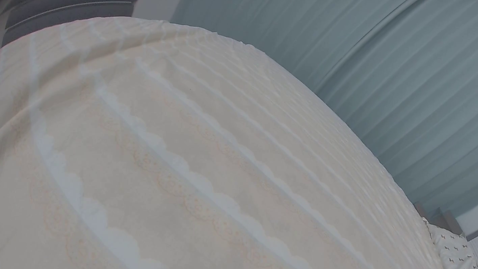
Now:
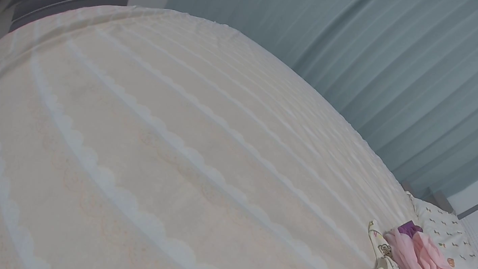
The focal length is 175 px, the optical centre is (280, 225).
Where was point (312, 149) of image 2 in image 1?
[390, 237]
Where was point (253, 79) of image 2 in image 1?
[330, 151]
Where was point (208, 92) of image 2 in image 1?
[334, 208]
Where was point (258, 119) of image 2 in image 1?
[366, 228]
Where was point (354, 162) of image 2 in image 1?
[401, 221]
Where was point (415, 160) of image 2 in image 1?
[428, 184]
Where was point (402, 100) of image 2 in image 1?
[420, 129]
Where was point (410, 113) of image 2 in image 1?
[427, 141]
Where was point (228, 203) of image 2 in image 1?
out of view
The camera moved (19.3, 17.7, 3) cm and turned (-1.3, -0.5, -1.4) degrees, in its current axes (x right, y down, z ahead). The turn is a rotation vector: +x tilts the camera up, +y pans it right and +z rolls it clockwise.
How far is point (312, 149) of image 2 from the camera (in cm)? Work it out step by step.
Match in image 1: (390, 237)
Lens distortion: too large to triangulate
Estimated depth ≈ 33.3 cm
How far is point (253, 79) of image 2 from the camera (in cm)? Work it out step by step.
Match in image 1: (330, 151)
Lens distortion: too large to triangulate
Estimated depth ≈ 35.2 cm
